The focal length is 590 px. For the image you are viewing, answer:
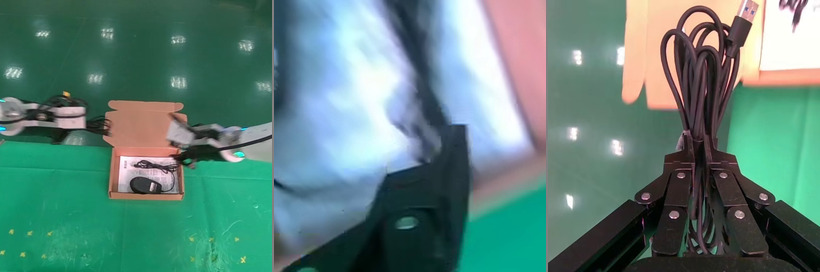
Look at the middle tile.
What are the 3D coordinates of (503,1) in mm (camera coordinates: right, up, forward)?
(56, 80, 345)

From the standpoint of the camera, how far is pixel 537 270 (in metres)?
0.357

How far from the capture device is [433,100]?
1.135ft

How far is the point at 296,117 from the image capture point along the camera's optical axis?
1.065 feet

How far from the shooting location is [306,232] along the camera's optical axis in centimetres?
32.1

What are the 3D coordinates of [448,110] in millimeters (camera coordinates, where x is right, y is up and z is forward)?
(24, 15, 348)

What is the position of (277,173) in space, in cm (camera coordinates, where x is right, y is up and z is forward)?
(-6.5, -1.9, 32.0)

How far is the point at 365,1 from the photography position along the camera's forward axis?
34.0 cm

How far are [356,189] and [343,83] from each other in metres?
0.058

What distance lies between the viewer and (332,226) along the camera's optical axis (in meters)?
0.324

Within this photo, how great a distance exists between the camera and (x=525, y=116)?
14.16 inches

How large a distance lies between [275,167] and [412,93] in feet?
0.272

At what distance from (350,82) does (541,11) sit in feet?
0.370

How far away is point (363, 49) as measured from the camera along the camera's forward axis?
337 millimetres

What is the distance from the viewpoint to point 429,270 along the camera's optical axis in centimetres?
10.4
